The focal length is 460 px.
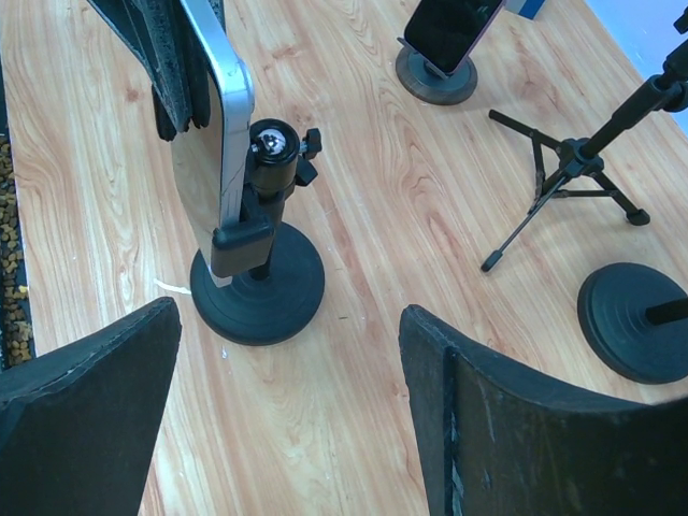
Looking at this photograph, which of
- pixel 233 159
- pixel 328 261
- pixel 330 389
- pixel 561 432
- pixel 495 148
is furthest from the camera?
pixel 495 148

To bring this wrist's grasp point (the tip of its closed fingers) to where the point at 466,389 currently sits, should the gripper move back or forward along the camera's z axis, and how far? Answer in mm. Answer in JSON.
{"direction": "back", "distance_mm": 60}

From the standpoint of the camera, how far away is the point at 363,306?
0.40 metres

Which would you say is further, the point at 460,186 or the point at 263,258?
the point at 460,186

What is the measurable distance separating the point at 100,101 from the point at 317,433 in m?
0.37

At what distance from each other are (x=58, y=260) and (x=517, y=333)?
1.313ft

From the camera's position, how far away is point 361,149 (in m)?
0.47

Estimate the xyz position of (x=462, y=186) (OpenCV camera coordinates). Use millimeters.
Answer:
(118, -72, 474)

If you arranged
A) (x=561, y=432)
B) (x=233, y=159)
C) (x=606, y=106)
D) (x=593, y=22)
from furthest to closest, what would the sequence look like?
(x=593, y=22) > (x=606, y=106) > (x=233, y=159) > (x=561, y=432)

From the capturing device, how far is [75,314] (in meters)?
0.35

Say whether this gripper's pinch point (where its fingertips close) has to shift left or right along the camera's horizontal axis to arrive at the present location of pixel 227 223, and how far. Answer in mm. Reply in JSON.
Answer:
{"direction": "left", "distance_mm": 27}

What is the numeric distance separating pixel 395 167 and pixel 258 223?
0.30 metres

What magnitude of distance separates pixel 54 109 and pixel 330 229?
29.0 cm

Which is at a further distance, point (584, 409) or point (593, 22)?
point (593, 22)

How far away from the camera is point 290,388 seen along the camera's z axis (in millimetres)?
363

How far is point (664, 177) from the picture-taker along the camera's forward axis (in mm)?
531

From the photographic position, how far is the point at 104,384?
3.60 inches

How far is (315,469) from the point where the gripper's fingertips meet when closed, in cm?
24.1

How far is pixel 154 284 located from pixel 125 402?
0.29 meters

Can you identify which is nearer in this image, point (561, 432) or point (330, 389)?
point (561, 432)

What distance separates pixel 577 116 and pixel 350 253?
327mm

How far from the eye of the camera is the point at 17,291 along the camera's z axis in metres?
0.36

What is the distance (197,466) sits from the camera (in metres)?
0.33

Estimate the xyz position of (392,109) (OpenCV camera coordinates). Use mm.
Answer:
(51, -159, 497)

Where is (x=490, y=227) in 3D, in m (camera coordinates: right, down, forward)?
(0.141, -0.030, 0.460)

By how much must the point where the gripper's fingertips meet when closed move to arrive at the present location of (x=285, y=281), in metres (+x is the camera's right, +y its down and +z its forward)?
(-0.032, 0.002, 0.239)

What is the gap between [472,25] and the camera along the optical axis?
1.419ft
